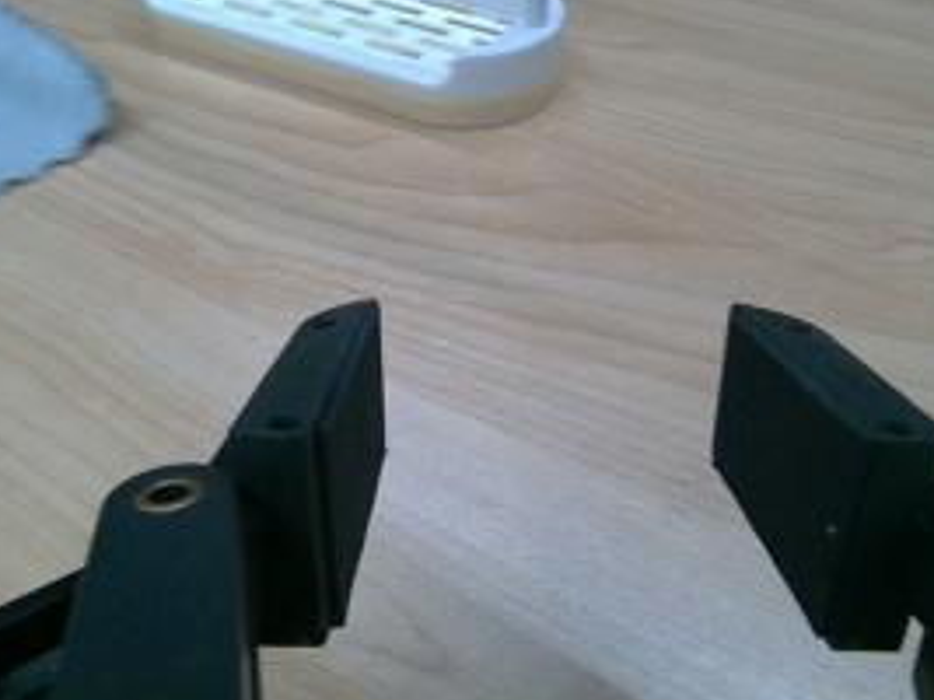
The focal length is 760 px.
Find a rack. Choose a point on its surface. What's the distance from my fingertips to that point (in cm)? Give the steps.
Where the fingertips would meet: pixel (548, 380), depth ≈ 11.2 cm
Rack: pixel (351, 12), depth ≈ 27.2 cm
Forward = object depth - fingertip depth = 27.2 - 11.2 = 16.0 cm
Right of the fingertips ≈ -5.8 cm
Down from the fingertips ≈ -12.2 cm
Total distance = √(forward² + right² + down²) = √(16.0² + (-5.8)² + (-12.2)²) = 20.9 cm
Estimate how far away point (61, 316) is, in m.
0.19
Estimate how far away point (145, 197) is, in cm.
21.9
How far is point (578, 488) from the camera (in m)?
0.16
